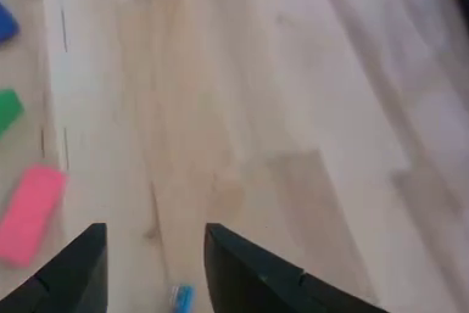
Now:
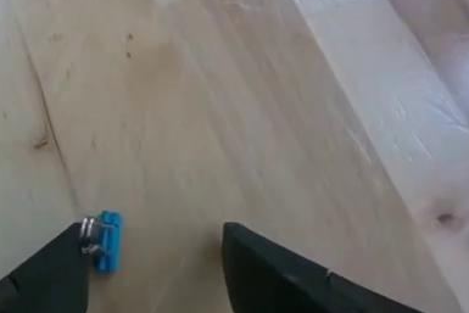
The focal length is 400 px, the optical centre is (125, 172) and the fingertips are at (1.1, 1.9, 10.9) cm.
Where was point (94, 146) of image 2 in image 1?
[183, 243]
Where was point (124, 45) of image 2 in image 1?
[211, 181]
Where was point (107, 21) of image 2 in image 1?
[203, 164]
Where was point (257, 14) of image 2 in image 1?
[301, 179]
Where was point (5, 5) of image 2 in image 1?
[141, 143]
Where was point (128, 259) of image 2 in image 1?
out of view
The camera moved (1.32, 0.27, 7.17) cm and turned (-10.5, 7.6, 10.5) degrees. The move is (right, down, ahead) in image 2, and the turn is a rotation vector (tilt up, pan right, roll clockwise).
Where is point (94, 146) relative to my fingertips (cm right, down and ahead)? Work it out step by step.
Match in image 1: (183, 243)
Lens distortion: small
With the camera's turn undone = (183, 243) rotated by (10.5, -7.6, -10.5) degrees = (134, 162)
Disparity in x = 134 − 94 = 40 px
Pixels from centre = 134 − 125 = 9 px
Depth = (focal length × move right − pixels from centre × move ahead) ÷ disparity = (400 × 1.32 − 9 × 7.17) ÷ 40 = (528 − 64.53) ÷ 40 = 463.47 ÷ 40 = 11.6 cm
Right of the camera = (x − centre x) × depth ÷ focal length = (94 − 125) × 11.6 ÷ 400 = -0.9 cm
Down from the camera = (y − centre y) × depth ÷ focal length = (146 − 172) × 11.6 ÷ 400 = -0.8 cm
From the fingertips = (right, down, depth) − fingertips = (-0.9, -0.8, 11.6) − (1.1, 1.9, 10.9) = (-2.0, -2.7, 0.7) cm
Between the fingers? no
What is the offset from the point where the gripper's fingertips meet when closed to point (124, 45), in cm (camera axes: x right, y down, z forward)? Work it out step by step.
Match in image 1: (211, 181)
Lens distortion: small
With the camera's turn undone = (211, 181) rotated by (10.5, -7.6, -10.5) degrees = (151, 97)
Disparity in y = 97 − 45 = 52 px
Pixels from centre = 97 − 172 = -75 px
Depth = (focal length × move down − pixels from centre × move ahead) ÷ disparity = (400 × 0.27 − (-75) × 7.17) ÷ 52 = (108 − (-537.75)) ÷ 52 = 645.75 ÷ 52 = 12.4 cm
Right of the camera = (x − centre x) × depth ÷ focal length = (124 − 125) × 12.4 ÷ 400 = 0.0 cm
Down from the camera = (y − centre y) × depth ÷ focal length = (45 − 172) × 12.4 ÷ 400 = -3.9 cm
From the fingertips = (right, down, depth) − fingertips = (0.0, -3.9, 12.4) − (1.1, 1.9, 10.9) = (-1.1, -5.8, 1.5) cm
Between the fingers? no
